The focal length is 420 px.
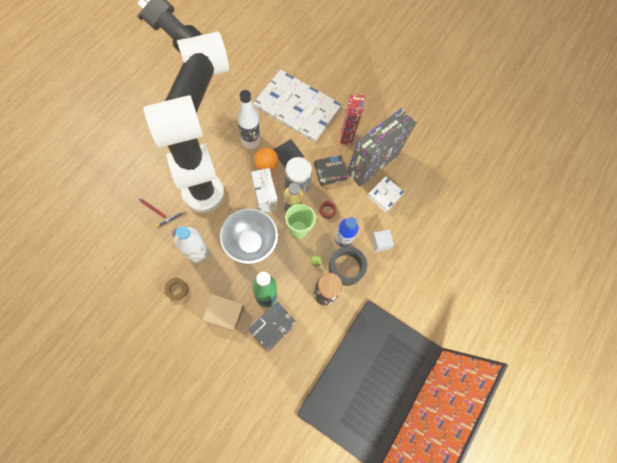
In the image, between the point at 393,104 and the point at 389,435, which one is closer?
the point at 389,435

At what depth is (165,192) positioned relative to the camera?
48.61 inches

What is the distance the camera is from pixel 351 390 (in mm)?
1087

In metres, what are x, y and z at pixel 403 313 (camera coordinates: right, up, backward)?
(0.265, -0.228, -1.171)

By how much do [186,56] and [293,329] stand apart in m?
0.73

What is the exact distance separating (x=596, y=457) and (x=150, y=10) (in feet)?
5.23

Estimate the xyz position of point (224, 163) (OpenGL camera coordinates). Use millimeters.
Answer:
(-255, 205, -1276)

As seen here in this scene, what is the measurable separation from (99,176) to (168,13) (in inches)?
19.98

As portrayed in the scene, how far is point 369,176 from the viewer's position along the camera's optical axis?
125.7 cm

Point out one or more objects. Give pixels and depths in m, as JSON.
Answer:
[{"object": "box", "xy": [352, 118], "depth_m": 1.187}, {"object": "book", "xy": [296, 105], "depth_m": 1.338}]

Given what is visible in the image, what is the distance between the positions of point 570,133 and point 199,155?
1200 mm

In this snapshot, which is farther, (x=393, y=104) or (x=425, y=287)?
(x=393, y=104)

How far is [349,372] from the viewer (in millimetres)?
1101

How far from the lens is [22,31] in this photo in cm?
137.3

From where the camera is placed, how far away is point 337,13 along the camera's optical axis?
1.49 meters

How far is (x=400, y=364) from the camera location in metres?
1.12

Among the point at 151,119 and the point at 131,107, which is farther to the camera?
the point at 131,107

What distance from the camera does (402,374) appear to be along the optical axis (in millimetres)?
1108
